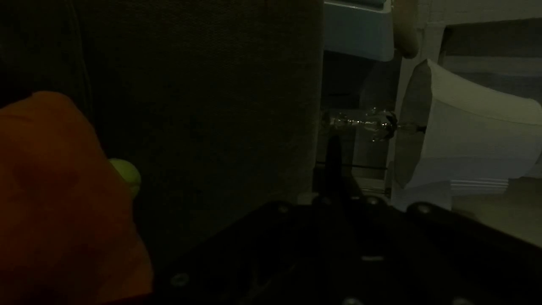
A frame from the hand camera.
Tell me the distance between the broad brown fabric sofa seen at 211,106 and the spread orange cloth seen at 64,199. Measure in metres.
0.193 metres

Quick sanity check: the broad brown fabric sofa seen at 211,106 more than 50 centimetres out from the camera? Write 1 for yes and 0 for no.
0

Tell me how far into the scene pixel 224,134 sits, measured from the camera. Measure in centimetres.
39.3 centimetres

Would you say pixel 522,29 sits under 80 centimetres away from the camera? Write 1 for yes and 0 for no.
0

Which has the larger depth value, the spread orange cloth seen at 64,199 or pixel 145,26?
Pixel 145,26

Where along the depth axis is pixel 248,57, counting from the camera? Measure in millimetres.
380 millimetres

